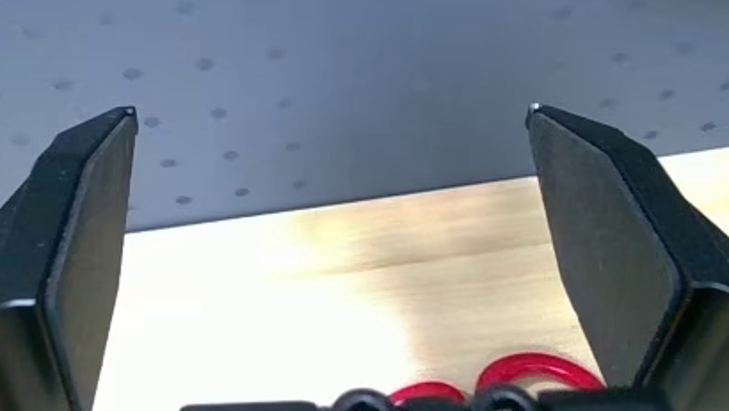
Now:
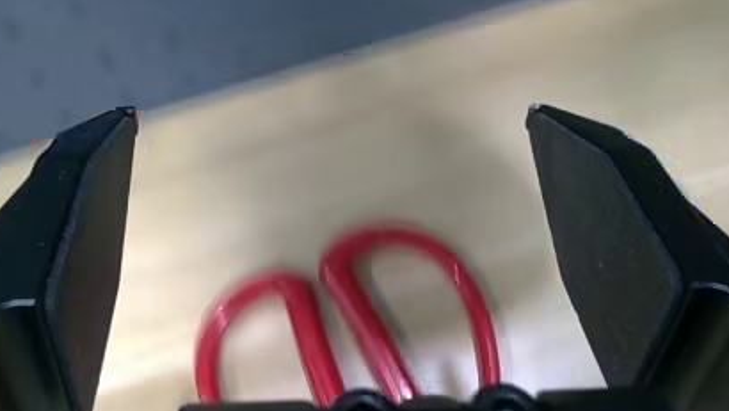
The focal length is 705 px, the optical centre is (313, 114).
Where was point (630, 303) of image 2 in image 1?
on the gripper
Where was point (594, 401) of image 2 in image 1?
on the gripper
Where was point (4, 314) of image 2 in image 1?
on the gripper
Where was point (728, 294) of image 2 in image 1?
on the gripper
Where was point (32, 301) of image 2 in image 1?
on the gripper
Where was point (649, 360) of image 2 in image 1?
on the gripper
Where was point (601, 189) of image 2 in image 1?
on the gripper
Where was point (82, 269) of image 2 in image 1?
on the gripper
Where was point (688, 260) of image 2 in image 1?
on the gripper
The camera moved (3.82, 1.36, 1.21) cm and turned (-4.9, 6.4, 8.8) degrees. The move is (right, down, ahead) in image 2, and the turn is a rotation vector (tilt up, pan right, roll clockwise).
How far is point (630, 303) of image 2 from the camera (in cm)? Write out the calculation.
In image 1: it moves with the camera, so can't triangulate
Estimated depth ≈ 9.3 cm
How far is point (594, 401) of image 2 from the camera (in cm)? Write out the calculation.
In image 1: it moves with the camera, so can't triangulate
Estimated depth ≈ 6.3 cm
